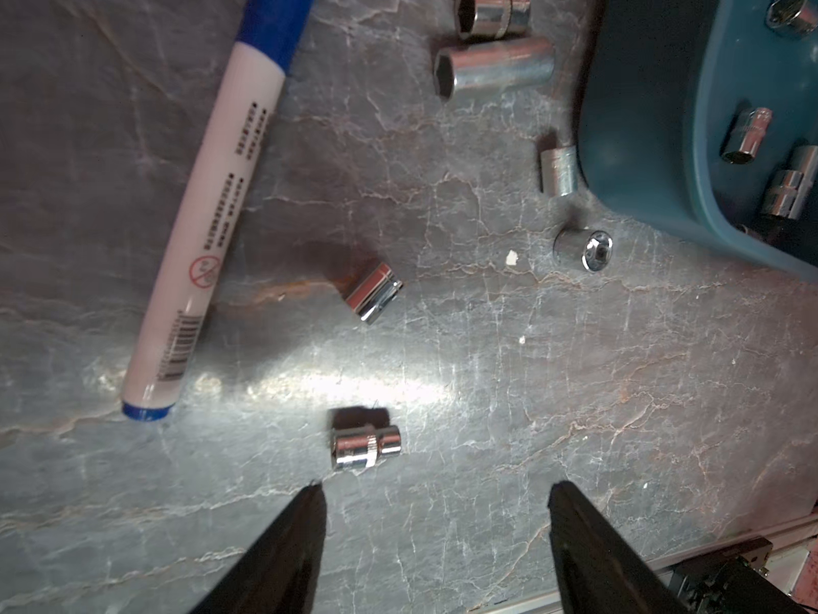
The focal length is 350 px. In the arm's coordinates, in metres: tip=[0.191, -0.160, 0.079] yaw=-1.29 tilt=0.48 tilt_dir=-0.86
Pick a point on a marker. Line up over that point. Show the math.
Marker: pixel (275, 20)
Where the gripper would land: (371, 383)
Gap right in the image ≈ -0.026 m
Gap up in the image ≈ 0.122 m
Image right, in the arm's axes = (cos(yaw), sin(yaw)) = (cos(-1.29), sin(-1.29)) = (0.277, -0.961)
Image up, in the arm's axes = (-sin(yaw), cos(yaw)) = (0.961, 0.277)
Move = gap right * image right + gap up * image up = -0.026 * (0.277, -0.961) + 0.122 * (0.961, 0.277) = (0.110, 0.059) m
Target = tip + move = (0.191, -0.160) + (0.110, 0.059) = (0.301, -0.101) m
Length of the move = sqrt(0.110^2 + 0.059^2) = 0.125 m
Lined up to begin with (within 0.02 m)? 0.125 >= 0.02, so no
